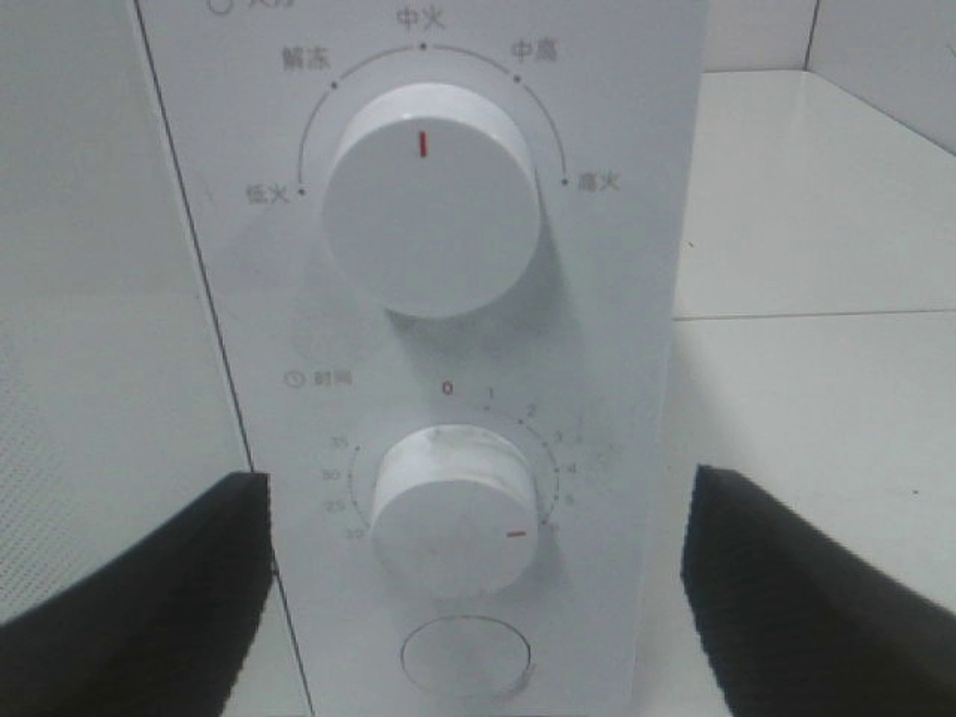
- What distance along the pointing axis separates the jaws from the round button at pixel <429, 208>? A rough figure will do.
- 1 inch
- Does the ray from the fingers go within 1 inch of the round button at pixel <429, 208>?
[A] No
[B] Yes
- A
